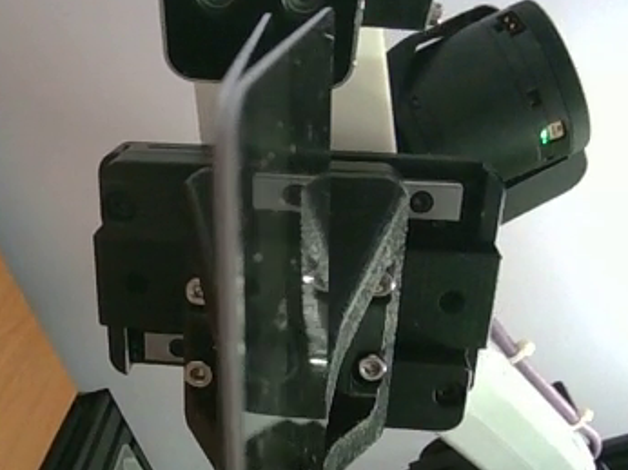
In this photo, of the surface at 175,302 and the surface at 440,89, the more distant one is the surface at 440,89.
Between the surface at 111,200 and the surface at 347,316, the one closer to the camera is the surface at 347,316.
Looking through the camera, the surface at 351,126 is about 18cm away.
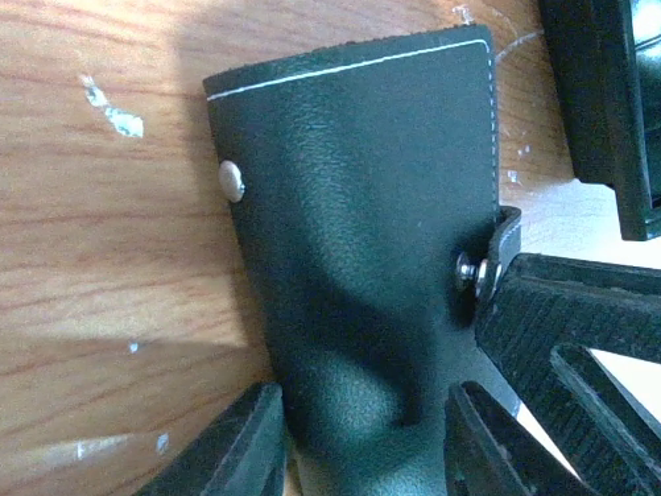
In this photo, of the surface at 495,173 and the surface at 243,186, the more distant one is the surface at 495,173.
Between the surface at 61,209 and the surface at 505,112, the one closer to the camera is the surface at 61,209.
Looking through the camera, the surface at 17,412 is about 7cm away.
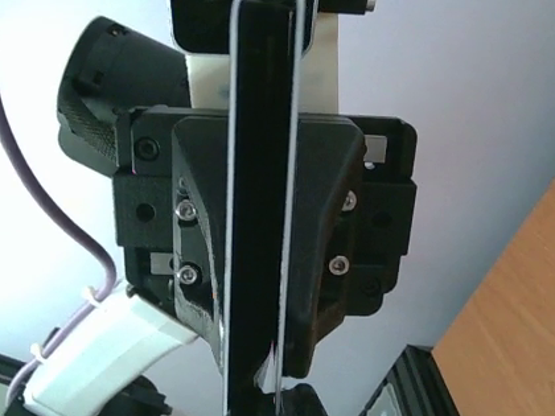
In this photo, of the surface at 167,169 and the surface at 476,167, the more distant one is the surface at 476,167.
Between the surface at 383,281 and the surface at 116,251, the one closer to the camera is the surface at 383,281.
Looking through the camera, the surface at 160,267 is about 19cm away.
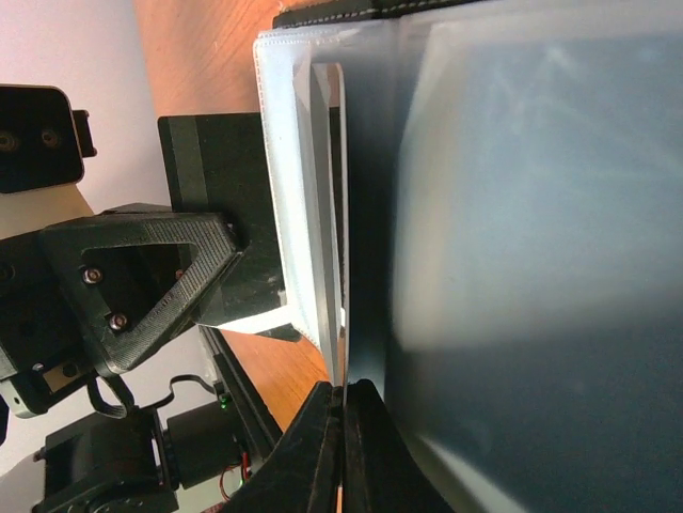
In this photo, of the surface at 269,420 and the surface at 152,415, the more distant one is the surface at 152,415.
Between the surface at 363,172 and the surface at 160,19, the one closer to the camera is the surface at 363,172.
Looking through the camera, the surface at 244,314 is about 17cm away.
